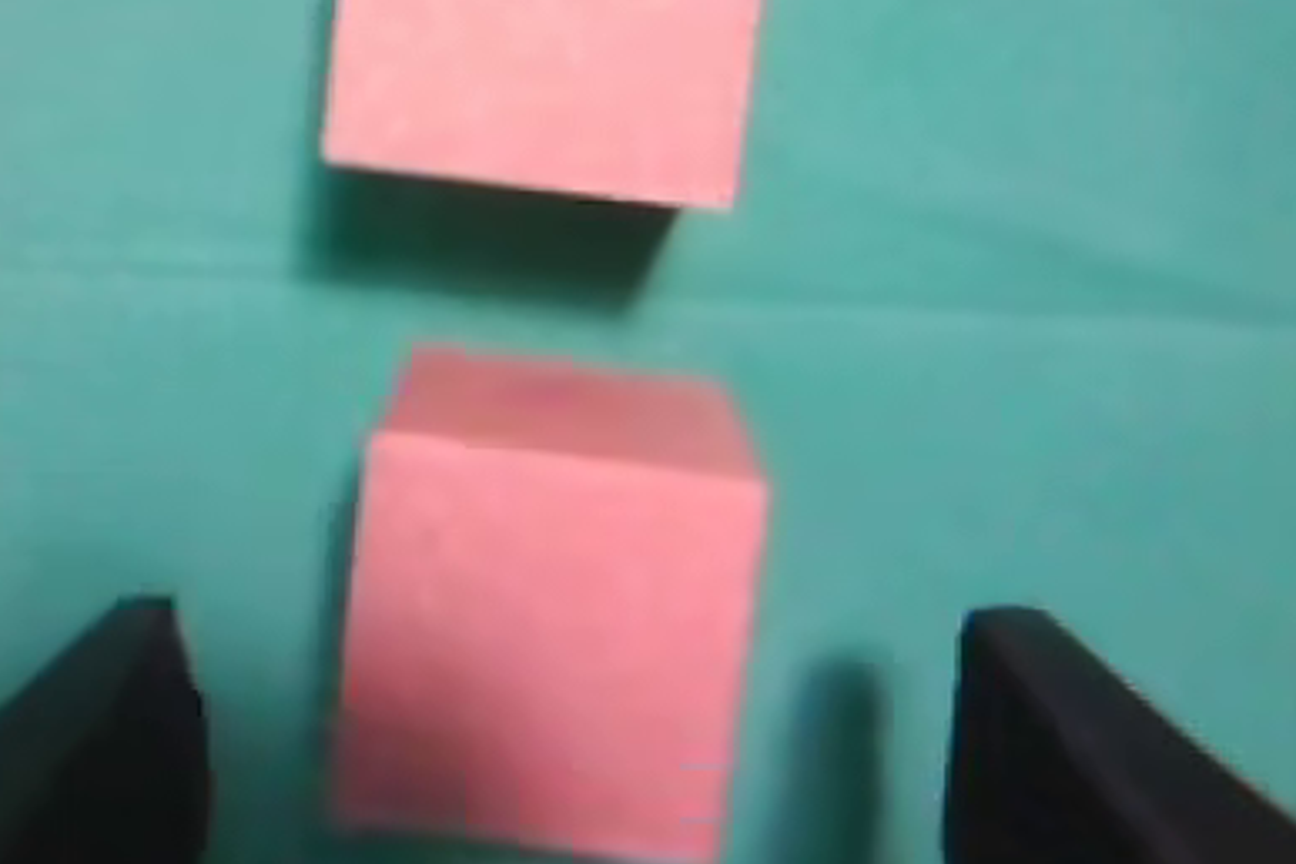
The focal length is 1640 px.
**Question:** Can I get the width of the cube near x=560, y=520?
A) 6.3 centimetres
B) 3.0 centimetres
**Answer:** B

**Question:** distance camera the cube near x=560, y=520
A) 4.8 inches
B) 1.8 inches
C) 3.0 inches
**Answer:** A

